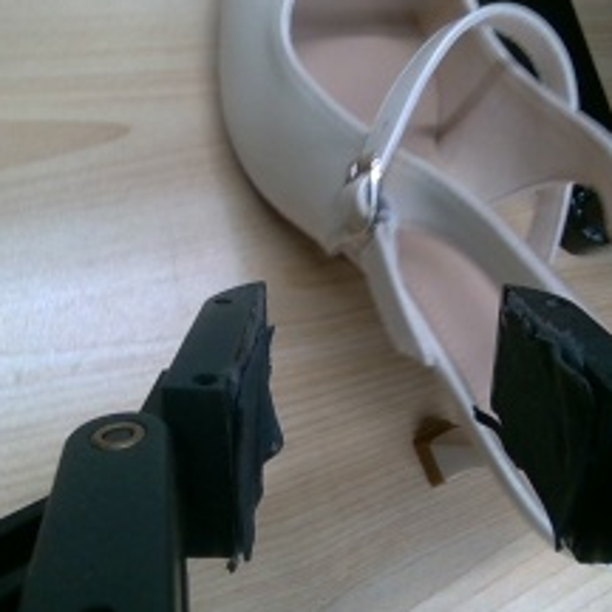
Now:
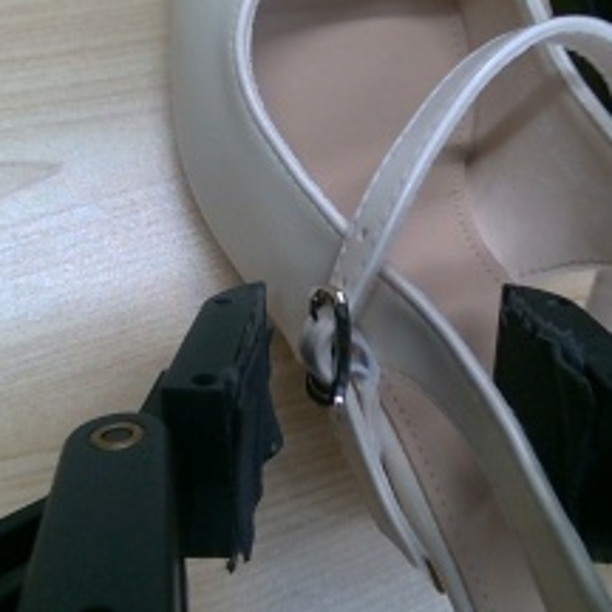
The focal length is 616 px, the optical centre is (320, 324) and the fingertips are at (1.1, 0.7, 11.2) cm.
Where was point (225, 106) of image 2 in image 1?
[268, 69]
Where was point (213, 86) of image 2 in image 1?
[259, 57]
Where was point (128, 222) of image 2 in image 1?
[183, 173]
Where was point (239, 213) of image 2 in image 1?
[276, 157]
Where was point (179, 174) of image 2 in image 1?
[224, 140]
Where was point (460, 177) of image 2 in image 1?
[431, 148]
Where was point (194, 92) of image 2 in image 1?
[241, 68]
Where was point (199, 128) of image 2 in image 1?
[244, 98]
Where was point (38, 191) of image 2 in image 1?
[112, 144]
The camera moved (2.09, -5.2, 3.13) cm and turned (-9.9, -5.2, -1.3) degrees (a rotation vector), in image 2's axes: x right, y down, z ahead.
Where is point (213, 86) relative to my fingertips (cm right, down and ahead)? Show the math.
Same point in image 1: (259, 57)
Lens distortion: small
With the camera's turn undone = (259, 57) rotated by (9.9, 5.2, 1.3) degrees = (320, -80)
Shift in y = -80 - 86 = -166 px
Pixels from centre = -80 - 324 = -404 px
Depth = (focal length × move down - pixels from centre × move ahead) / shift = (616 × (-5.2) - (-404) × 3.13) / (-166) = (-3203.2 - (-1264.52)) / (-166) = -1938.68 / (-166) = 11.7 cm
Right of the camera = (x - centre x) × depth / focal length = (213 - 320) × 11.7 / 616 = -2.0 cm
Down from the camera = (y - centre y) × depth / focal length = (86 - 324) × 11.7 / 616 = -4.5 cm
From the fingertips = (right, down, depth) - fingertips = (-2.0, -4.5, 11.7) - (1.1, 0.7, 11.2) = (-3.1, -5.2, 0.5) cm
Is that point where the fingertips would close? no
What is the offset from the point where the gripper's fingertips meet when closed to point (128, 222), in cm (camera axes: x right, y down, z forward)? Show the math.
Same point in image 1: (183, 173)
Lens distortion: small
With the camera's turn undone = (183, 173) rotated by (9.9, 5.2, 1.3) degrees = (239, 55)
Shift in y = 55 - 222 = -167 px
Pixels from centre = 55 - 324 = -269 px
Depth = (focal length × move down - pixels from centre × move ahead) / shift = (616 × (-5.2) - (-269) × 3.13) / (-167) = (-3203.2 - (-841.97)) / (-167) = -2361.23 / (-167) = 14.1 cm
Right of the camera = (x - centre x) × depth / focal length = (128 - 320) × 14.1 / 616 = -4.4 cm
Down from the camera = (y - centre y) × depth / focal length = (222 - 324) × 14.1 / 616 = -2.3 cm
From the fingertips = (right, down, depth) - fingertips = (-4.4, -2.3, 14.1) - (1.1, 0.7, 11.2) = (-5.5, -3.0, 2.9) cm
Is that point where the fingertips would close? no
